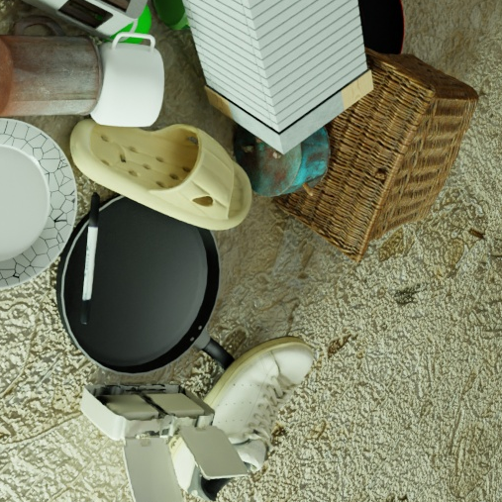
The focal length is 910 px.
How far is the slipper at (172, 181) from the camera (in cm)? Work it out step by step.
Edges: (74, 127), (252, 203)
Physical size across the view ≈ 23.0 cm
Size in the image = √((252 − 74)² + (203 − 127)²) = 194 px
Depth = focal length × physical size / size in the image = 910 × 23.0 / 194 = 107.9 cm
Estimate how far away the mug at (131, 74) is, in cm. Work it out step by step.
Edges: (126, 32), (126, 127)
Physical size across the view ≈ 10.7 cm
Size in the image = 127 − 32 = 95 px
Depth = focal length × physical size / size in the image = 910 × 10.7 / 95 = 102.5 cm
